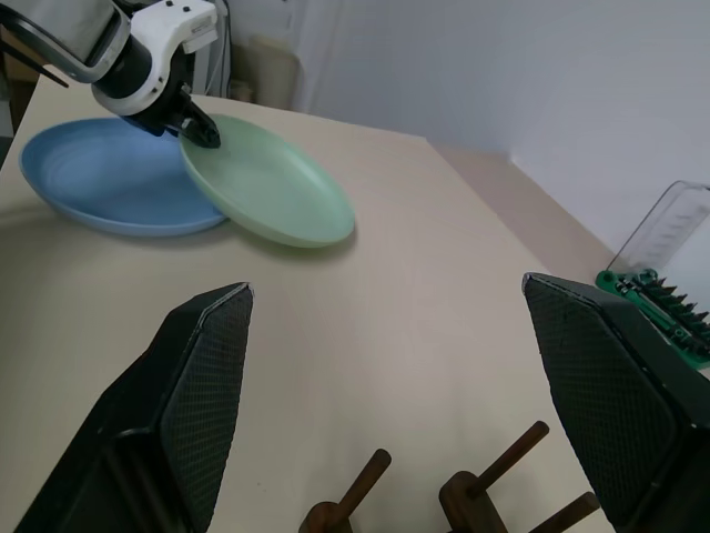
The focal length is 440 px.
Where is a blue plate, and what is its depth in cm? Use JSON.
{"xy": [117, 178], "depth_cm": 40.9}
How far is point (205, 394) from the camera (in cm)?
7.1
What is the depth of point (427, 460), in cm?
29.1
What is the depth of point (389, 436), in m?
0.296
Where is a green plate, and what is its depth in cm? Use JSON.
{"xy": [260, 180], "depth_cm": 48.2}
